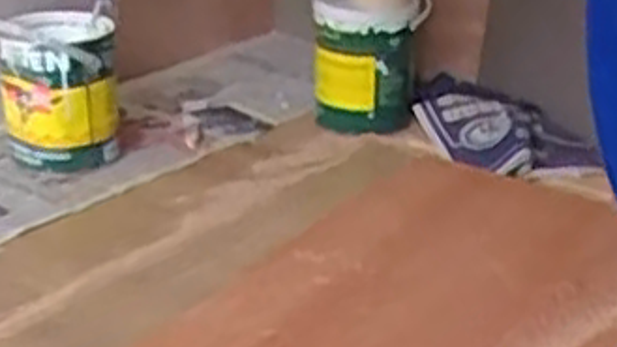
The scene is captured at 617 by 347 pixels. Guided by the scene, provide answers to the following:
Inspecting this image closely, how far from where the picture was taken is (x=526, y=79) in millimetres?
1956

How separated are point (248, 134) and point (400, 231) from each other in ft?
1.697

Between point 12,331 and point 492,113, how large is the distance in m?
0.862

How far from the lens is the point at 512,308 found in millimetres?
1308

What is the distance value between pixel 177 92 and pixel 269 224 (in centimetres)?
65.3

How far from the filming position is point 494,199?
1.587 m

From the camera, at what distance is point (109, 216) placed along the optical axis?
161.9cm

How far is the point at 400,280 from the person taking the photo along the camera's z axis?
137.8 cm

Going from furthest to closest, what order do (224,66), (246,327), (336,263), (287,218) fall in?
(224,66), (287,218), (336,263), (246,327)

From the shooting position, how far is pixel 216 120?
1985 millimetres

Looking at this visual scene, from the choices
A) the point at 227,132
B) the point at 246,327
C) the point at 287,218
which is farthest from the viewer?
the point at 227,132

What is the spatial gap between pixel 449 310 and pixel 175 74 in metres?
1.010

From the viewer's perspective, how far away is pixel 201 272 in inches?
57.07

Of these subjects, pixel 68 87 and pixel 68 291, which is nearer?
pixel 68 291

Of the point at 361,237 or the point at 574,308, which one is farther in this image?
the point at 361,237

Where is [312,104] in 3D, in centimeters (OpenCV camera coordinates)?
(0.7, -11.9, 201.1)

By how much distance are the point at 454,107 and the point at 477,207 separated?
1.168ft

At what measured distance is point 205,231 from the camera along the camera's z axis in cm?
158.3

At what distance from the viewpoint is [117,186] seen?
170.3 cm

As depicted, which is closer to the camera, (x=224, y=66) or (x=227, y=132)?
(x=227, y=132)

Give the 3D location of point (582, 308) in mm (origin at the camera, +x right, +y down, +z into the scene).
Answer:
(310, 153, 1300)

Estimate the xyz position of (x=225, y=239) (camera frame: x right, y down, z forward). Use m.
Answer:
(-0.109, 0.087, 1.556)

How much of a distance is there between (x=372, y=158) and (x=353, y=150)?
0.044 m
